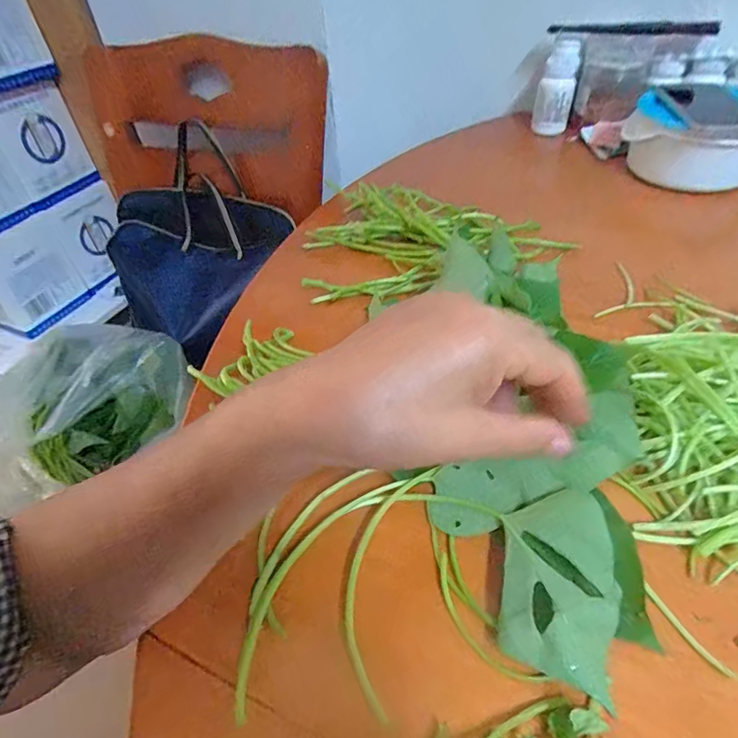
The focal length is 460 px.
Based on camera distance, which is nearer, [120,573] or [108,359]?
[120,573]

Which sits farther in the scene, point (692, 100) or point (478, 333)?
point (692, 100)

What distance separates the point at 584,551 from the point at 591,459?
0.055 m

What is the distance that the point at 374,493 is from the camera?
283mm

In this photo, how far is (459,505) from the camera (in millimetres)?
276

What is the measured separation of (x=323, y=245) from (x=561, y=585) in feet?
1.268

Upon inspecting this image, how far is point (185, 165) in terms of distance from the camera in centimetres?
73.2

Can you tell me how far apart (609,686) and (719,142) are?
545 millimetres

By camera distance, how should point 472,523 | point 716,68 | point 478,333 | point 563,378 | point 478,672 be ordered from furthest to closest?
point 716,68 > point 472,523 > point 478,672 > point 563,378 > point 478,333

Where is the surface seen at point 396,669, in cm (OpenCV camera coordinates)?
(1.3, 14.8, 22.9)

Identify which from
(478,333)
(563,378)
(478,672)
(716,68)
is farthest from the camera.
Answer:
(716,68)

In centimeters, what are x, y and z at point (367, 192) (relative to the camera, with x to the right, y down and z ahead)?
(-0.1, -19.8, 52.0)

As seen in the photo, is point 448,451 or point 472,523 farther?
point 472,523

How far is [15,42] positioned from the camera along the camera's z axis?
868mm

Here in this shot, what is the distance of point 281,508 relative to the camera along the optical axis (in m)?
0.277

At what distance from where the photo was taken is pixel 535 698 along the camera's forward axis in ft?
0.705

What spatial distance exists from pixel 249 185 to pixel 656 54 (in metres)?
0.708

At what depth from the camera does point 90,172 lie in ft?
3.304

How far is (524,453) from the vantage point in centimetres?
20.9

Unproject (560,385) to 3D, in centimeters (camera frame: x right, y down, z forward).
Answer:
(8.5, 0.7, 20.6)

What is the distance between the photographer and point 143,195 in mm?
789

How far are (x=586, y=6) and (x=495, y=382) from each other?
0.879 m

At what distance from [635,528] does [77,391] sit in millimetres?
700
